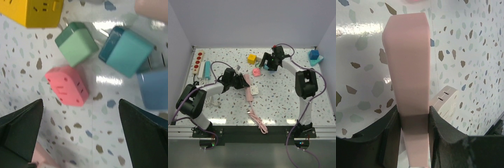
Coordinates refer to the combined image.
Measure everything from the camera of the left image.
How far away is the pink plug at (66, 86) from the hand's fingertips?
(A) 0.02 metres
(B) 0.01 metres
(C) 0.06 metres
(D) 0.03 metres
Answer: C
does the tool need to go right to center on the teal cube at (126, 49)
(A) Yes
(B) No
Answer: A
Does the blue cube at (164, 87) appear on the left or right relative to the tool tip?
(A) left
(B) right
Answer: B
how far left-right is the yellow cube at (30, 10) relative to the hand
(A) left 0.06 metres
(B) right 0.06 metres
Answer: A
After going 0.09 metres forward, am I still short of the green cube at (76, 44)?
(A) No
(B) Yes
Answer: A
